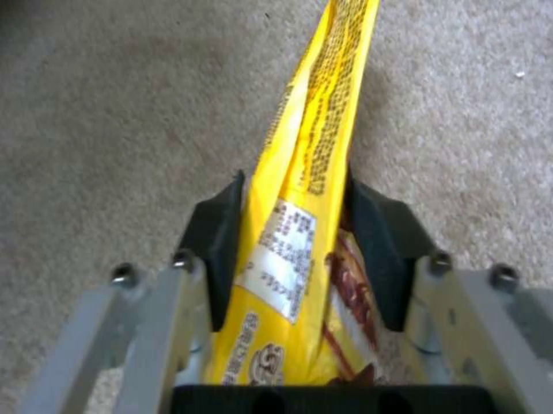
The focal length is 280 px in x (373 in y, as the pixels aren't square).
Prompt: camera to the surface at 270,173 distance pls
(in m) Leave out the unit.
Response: 0.123

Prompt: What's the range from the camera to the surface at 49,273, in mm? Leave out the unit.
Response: 140

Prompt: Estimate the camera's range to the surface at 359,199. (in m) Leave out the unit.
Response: 0.111

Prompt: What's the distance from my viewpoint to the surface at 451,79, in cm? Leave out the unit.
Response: 15.9

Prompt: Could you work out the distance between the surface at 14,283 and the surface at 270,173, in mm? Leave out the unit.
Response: 136

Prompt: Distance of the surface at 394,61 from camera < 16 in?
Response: Yep

